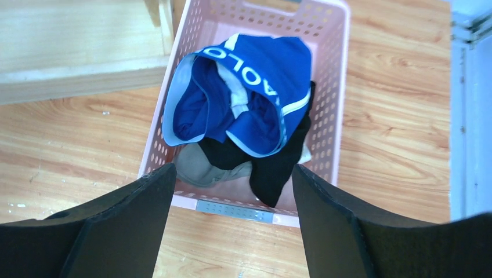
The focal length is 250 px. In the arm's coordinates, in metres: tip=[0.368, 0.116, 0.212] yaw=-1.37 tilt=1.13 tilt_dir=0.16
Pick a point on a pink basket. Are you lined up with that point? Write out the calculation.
Pink basket: pixel (216, 18)
Where the gripper would land if lowered vertically: (224, 189)
Error right in the image ≈ -0.020 m
Error up in the image ≈ 0.260 m
Image right, in the arm's axes = (cos(yaw), sin(yaw)) = (cos(-1.37), sin(-1.37)) = (0.199, -0.980)
Image up, in the arm's axes = (-sin(yaw), cos(yaw)) = (0.980, 0.199)
Move = error right · image right + error up · image up = -0.020 · (0.199, -0.980) + 0.260 · (0.980, 0.199) = (0.251, 0.071) m
Goal = tip + move = (0.368, 0.116) + (0.251, 0.071) = (0.619, 0.187) m
Distance to move = √(0.251² + 0.071²) = 0.261 m
Lined up (within 0.02 m)? 0.261 ≥ 0.02, so no
